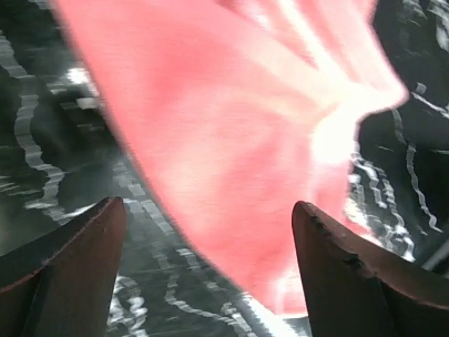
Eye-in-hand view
sideways alignment to the salmon-pink towel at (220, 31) ... right by 4 mm
estimated depth of the salmon-pink towel ... 214 mm
